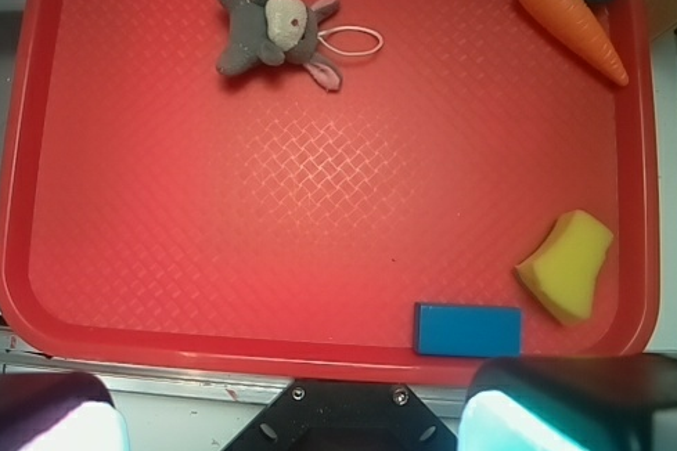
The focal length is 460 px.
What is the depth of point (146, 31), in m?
0.33
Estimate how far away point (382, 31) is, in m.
0.32
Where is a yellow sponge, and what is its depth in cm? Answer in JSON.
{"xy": [568, 266], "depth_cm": 27.4}
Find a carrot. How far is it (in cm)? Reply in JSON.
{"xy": [565, 6], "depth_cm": 29.0}
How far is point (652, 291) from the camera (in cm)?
27.5
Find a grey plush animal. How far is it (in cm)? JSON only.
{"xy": [267, 28], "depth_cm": 28.9}
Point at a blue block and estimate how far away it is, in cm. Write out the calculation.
Position in the image: (465, 328)
Edges: (416, 329), (521, 334)
Size in pixels = √((521 − 416)² + (334 − 329)²) = 105 px
True size ≈ 6.8 cm
Depth = focal length × true size ÷ size in pixels = 460 × 6.8 ÷ 105 = 29.8 cm
